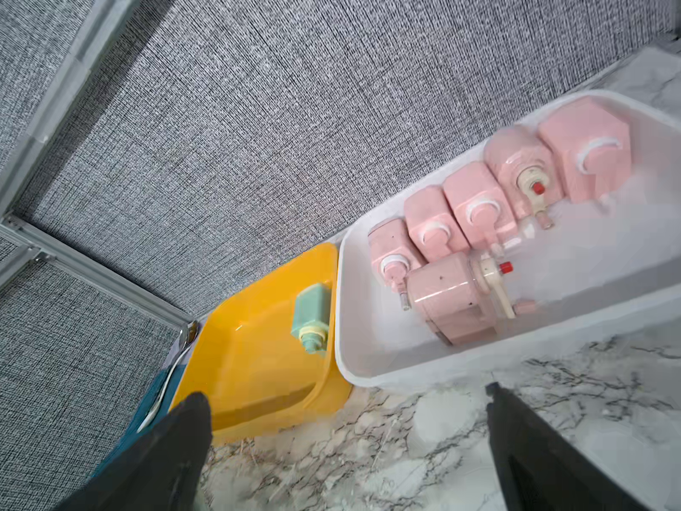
I'm trying to tell which is farther from the camera, the point at (12, 67) or the point at (664, 455).

the point at (12, 67)

the depth at the point at (181, 372)? Roughly is fine.

709 mm

does the point at (177, 153) exceed 320 mm in distance from the camera

yes

How far is the point at (488, 457) from where the picture was taken? Roughly is fine.

248 mm

Give me the range from the camera to the point at (599, 231). Roughly is fine.

283 mm

Tell me the distance from the camera to the point at (425, 81). Roughly is fine.

459 mm

